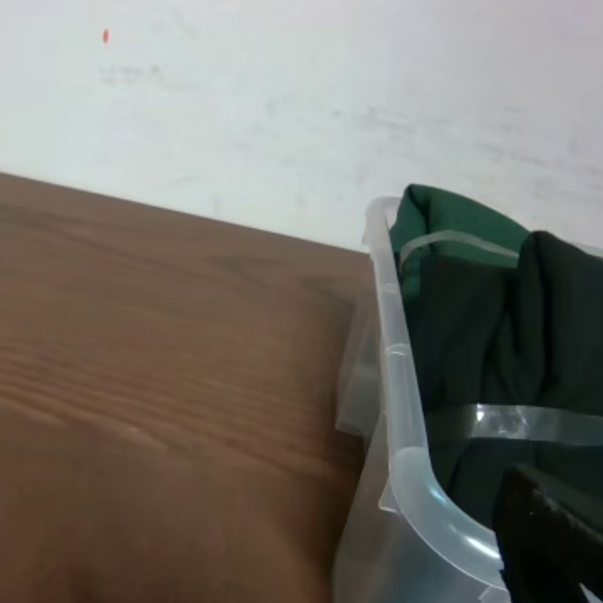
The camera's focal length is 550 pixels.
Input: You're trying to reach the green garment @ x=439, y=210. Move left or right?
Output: Right
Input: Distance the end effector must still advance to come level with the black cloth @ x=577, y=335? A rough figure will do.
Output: 12 centimeters
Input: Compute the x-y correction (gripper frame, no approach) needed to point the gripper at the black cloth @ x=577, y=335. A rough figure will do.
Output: 14 centimeters to the right, then 3 centimeters down
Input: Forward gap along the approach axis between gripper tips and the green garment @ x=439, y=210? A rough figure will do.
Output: 25 centimeters
